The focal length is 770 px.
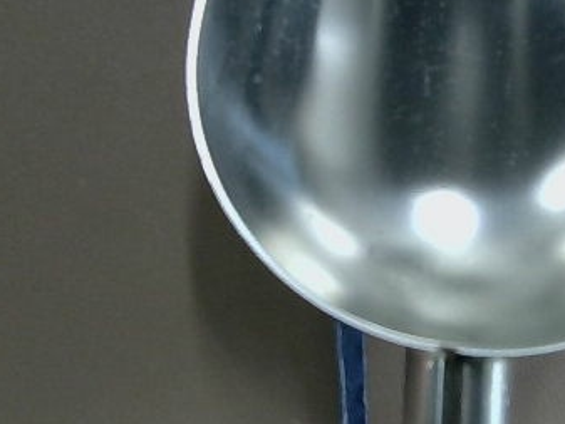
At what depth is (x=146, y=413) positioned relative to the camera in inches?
6.98

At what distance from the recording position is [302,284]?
13.9 centimetres

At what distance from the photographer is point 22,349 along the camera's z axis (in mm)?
177

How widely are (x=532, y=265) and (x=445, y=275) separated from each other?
1.8 cm

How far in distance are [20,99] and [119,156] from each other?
24 millimetres

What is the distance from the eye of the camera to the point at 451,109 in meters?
0.157

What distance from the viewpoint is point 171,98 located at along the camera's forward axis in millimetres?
174

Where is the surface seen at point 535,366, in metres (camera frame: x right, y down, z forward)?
(0.059, 0.036, 0.174)

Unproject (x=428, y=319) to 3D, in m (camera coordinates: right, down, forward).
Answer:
(0.027, 0.020, 0.142)

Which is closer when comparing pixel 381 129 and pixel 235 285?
pixel 381 129

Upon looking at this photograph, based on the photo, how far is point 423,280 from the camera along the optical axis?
14.6 cm

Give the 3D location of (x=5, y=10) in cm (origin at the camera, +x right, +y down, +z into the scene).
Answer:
(-5.9, -4.3, 17.4)

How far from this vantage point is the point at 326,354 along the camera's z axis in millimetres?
175

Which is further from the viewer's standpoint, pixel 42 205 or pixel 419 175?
pixel 42 205

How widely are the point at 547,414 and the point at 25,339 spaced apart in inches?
4.70

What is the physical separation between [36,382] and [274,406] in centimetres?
5.3

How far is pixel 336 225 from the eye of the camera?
148 mm

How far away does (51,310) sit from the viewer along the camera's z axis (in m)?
0.177

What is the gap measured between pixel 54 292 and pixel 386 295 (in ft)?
0.254
